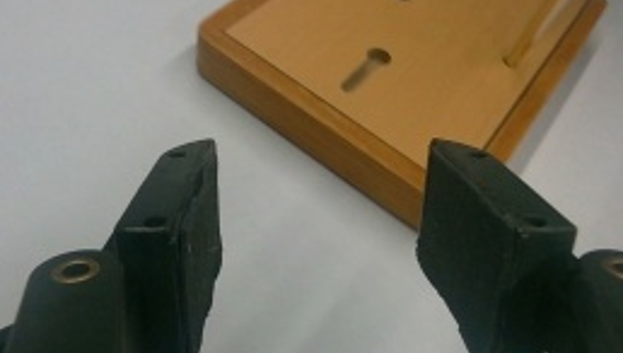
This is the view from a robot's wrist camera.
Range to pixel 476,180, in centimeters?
Depth: 9 cm.
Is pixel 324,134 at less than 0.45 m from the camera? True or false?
True
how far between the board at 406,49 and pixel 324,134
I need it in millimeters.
Close to 58 mm.
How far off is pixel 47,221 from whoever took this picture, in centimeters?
Approximately 16 cm.
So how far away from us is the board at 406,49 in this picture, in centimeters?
The depth is 22 cm.
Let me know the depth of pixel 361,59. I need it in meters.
That's 0.21 m.
